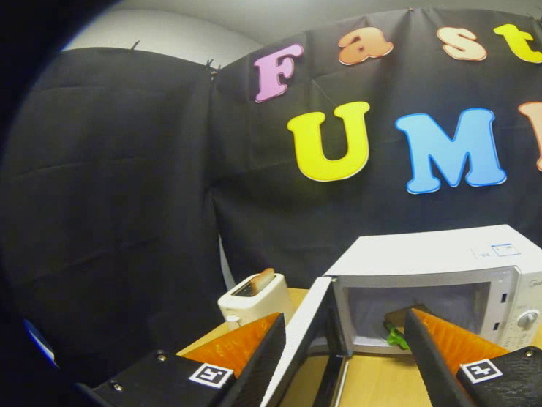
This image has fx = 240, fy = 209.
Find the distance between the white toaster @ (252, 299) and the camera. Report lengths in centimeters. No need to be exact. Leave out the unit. 52
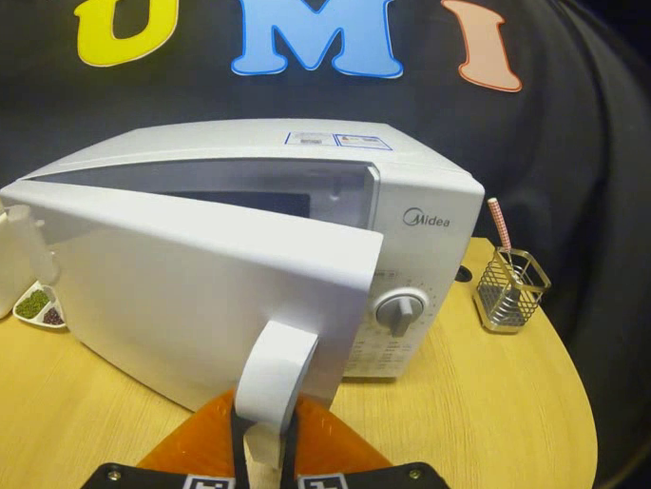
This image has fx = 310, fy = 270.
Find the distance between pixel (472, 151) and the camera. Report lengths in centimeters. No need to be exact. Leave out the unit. 61
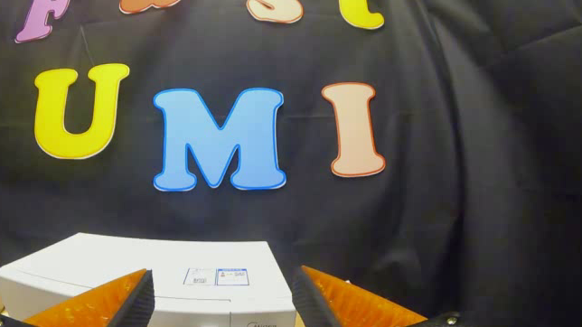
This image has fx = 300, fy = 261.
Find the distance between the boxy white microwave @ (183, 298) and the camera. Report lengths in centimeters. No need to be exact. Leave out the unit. 28
